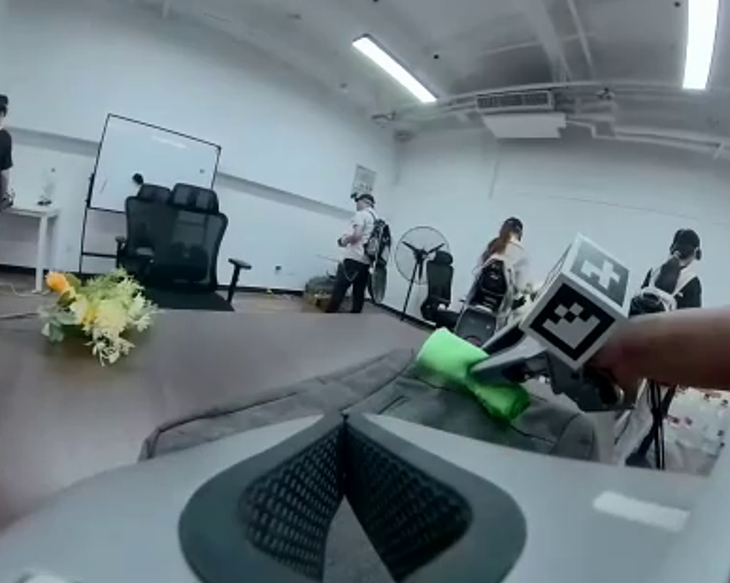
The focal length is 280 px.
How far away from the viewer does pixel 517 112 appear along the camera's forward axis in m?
2.677

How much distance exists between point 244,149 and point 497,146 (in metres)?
3.343

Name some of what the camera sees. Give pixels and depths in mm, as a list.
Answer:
- cloth [446,353]: 352 mm
- backpack [297,404]: 288 mm

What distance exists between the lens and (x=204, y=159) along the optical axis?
8.263 feet

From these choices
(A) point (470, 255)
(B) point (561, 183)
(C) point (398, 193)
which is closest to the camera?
(B) point (561, 183)

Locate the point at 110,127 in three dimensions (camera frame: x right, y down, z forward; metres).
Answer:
(-2.290, -1.493, 1.773)

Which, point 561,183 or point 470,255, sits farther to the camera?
point 470,255

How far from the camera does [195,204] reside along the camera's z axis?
1658 mm

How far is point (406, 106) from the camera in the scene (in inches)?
142.32

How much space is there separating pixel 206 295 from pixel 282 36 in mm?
2995

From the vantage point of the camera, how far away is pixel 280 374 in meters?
0.446

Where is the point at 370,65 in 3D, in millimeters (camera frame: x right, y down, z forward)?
(124, -2865, 3027)

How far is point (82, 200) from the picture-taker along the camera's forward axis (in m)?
1.998

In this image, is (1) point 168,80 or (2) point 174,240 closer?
(2) point 174,240

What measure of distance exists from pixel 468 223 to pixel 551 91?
76.51 inches

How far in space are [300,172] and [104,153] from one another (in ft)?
7.629

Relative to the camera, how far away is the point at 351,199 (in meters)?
4.289

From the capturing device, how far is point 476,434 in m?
0.299
